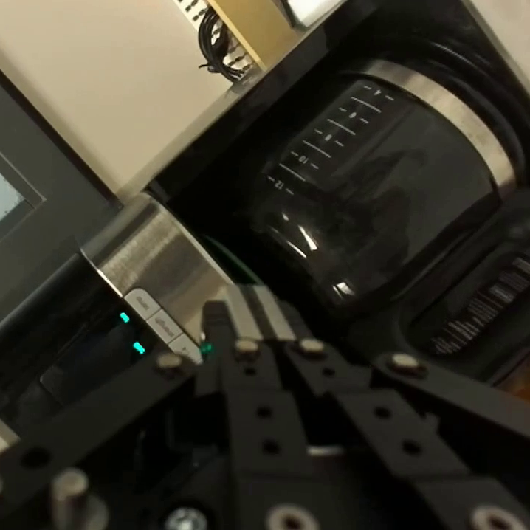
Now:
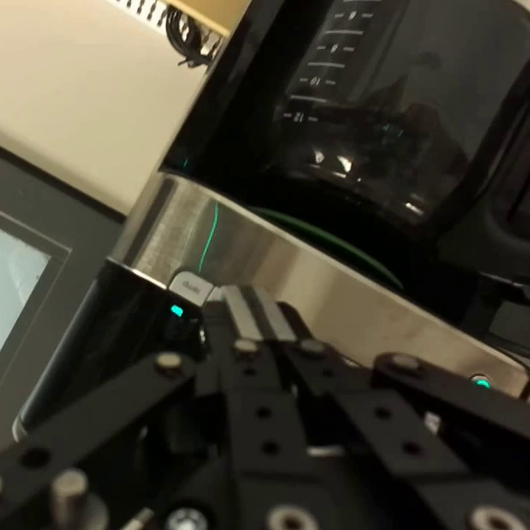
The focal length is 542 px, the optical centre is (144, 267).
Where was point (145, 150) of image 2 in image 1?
[143, 129]
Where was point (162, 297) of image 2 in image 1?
[116, 303]
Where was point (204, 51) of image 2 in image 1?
[226, 60]
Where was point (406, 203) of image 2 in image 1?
[335, 286]
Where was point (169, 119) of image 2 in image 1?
[174, 108]
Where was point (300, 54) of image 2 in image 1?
[300, 128]
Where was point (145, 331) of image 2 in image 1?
[92, 324]
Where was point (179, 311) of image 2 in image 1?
[126, 318]
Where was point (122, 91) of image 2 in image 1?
[141, 66]
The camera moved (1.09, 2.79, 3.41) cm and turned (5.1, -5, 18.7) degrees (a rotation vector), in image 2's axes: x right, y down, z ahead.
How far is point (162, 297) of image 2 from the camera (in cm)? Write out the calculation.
In image 1: (116, 303)
Lens distortion: small
Without the rotation = (116, 303) rotated by (-5.1, 5, -18.7) degrees = (184, 351)
Disparity in y = 351 − 297 = 54 px
Pixels from centre = 351 − 267 = 84 px
Depth = (focal length × move down − pixels from centre × move ahead) ÷ disparity = (542 × 2.79 − 84 × 3.41) ÷ 54 = (1512.18 − 286.44) ÷ 54 = 1225.74 ÷ 54 = 22.7 cm
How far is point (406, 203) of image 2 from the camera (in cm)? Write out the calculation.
In image 1: (335, 286)
Lens distortion: small
Without the rotation = (335, 286) rotated by (-5.1, 5, -18.7) degrees = (393, 263)
Disparity in y = 263 − 203 = 60 px
Pixels from centre = 263 − 267 = -4 px
Depth = (focal length × move down − pixels from centre × move ahead) ÷ disparity = (542 × 2.79 − (-4) × 3.41) ÷ 60 = (1512.18 − (-13.64)) ÷ 60 = 1525.82 ÷ 60 = 25.4 cm
